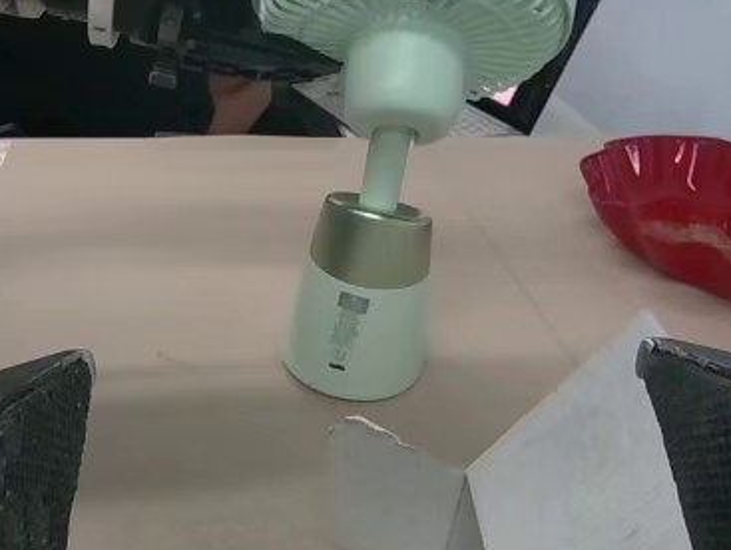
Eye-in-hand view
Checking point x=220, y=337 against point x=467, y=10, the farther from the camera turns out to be point x=220, y=337.
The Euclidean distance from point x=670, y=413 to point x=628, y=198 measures twenty-three inches.
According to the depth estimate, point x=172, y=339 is seventeen inches from the camera.
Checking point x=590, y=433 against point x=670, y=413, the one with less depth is point x=670, y=413.
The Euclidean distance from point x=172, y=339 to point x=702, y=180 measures eighteen inches.
